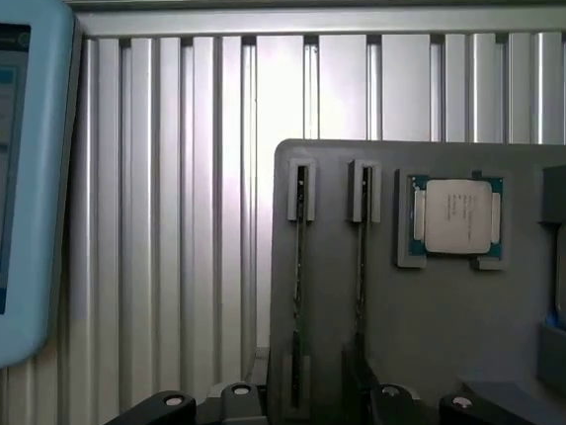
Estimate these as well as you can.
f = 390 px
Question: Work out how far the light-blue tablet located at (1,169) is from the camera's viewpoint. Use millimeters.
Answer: Looks like 215 millimeters.

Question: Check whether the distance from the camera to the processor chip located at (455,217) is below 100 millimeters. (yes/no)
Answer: No

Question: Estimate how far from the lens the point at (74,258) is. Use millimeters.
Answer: 246 millimeters from the camera.

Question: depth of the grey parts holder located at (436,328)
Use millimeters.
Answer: Around 235 millimeters.

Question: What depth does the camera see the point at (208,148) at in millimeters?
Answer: It's 246 millimeters away.

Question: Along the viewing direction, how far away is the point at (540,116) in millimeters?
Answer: 242 millimeters or so.

